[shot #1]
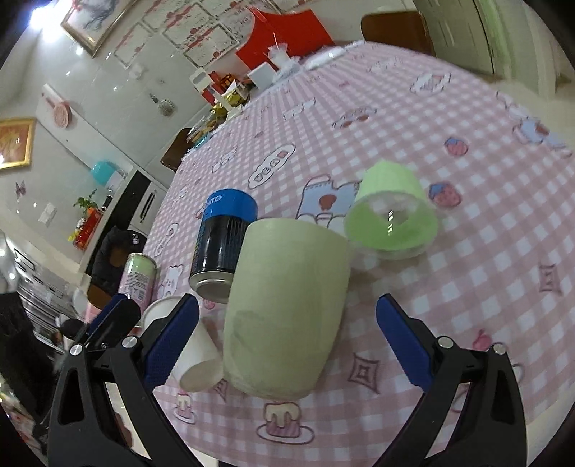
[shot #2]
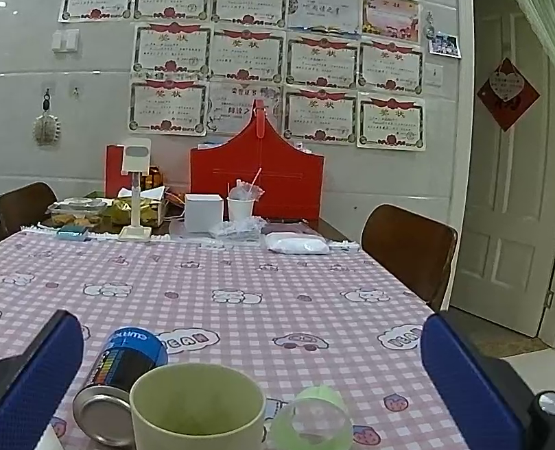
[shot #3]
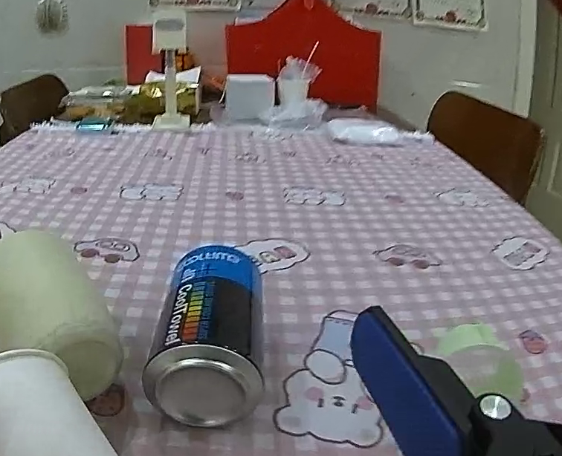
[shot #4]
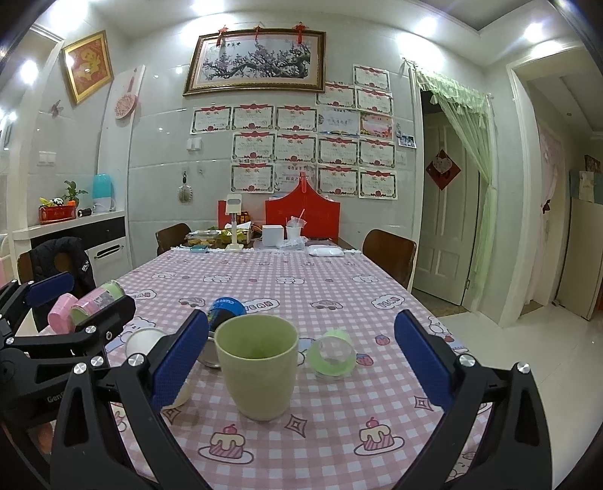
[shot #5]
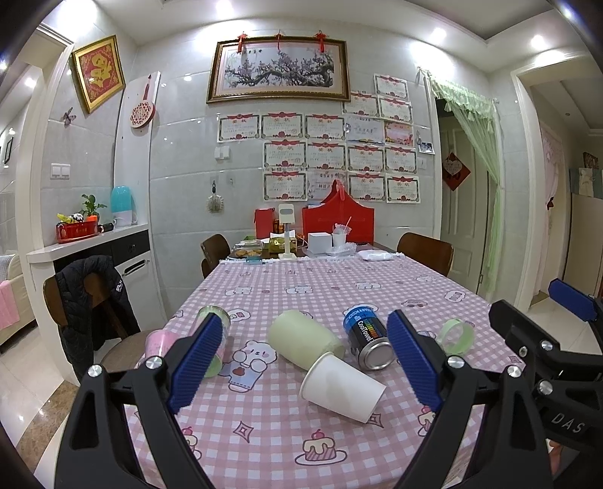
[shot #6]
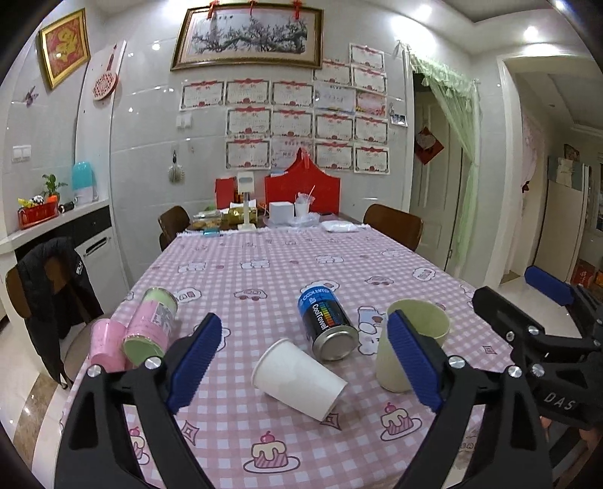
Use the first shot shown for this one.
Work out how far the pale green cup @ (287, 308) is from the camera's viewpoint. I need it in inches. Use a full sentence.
The pale green cup @ (287, 308) has a depth from the camera of 4.4 in.
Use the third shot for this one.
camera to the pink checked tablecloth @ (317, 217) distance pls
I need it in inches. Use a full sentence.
The distance from the camera to the pink checked tablecloth @ (317, 217) comes out to 21.0 in.
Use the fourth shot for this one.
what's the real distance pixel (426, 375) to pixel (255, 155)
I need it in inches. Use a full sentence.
The Euclidean distance from pixel (426, 375) to pixel (255, 155) measures 58.2 in.
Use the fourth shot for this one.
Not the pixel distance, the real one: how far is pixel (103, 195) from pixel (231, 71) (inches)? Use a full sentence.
The direct distance between pixel (103, 195) and pixel (231, 71) works out to 49.3 in.
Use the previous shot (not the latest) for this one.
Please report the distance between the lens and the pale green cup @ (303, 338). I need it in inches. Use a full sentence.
The camera is separated from the pale green cup @ (303, 338) by 12.5 in.
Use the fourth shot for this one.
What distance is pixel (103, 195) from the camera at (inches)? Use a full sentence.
Pixel (103, 195) lies at roughly 46.4 in from the camera.
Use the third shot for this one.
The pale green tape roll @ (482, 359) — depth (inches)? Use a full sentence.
The range from the camera to the pale green tape roll @ (482, 359) is 9.8 in.
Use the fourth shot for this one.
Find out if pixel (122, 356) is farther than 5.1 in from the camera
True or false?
true
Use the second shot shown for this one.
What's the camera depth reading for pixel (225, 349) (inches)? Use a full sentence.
The z-distance from the camera to pixel (225, 349) is 19.6 in.
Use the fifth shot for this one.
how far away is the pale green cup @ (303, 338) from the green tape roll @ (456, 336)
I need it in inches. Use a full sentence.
A straight line from the green tape roll @ (456, 336) to the pale green cup @ (303, 338) would be 11.2 in long.
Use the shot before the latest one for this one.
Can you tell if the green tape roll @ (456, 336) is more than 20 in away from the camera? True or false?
false
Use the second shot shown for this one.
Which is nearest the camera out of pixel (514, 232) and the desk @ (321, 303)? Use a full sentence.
Weighing pixel (514, 232) against the desk @ (321, 303) for camera distance, the nearer is the desk @ (321, 303).
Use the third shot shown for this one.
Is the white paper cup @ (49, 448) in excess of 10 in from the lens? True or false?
false
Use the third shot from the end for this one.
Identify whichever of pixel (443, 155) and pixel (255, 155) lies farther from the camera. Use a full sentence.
Of pixel (443, 155) and pixel (255, 155), the one farther from the camera is pixel (443, 155).
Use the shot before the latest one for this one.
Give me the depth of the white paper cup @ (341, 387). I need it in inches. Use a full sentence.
The white paper cup @ (341, 387) appears at a camera distance of 9.2 in.
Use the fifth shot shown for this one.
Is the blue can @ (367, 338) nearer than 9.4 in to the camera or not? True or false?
false
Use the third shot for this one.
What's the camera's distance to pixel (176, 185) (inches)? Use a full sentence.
The camera is separated from pixel (176, 185) by 23.3 in.
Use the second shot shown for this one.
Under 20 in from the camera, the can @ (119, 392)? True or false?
true
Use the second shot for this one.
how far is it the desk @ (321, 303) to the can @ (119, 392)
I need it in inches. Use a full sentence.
In the real scene, the desk @ (321, 303) and the can @ (119, 392) are separated by 16.5 in, point to point.
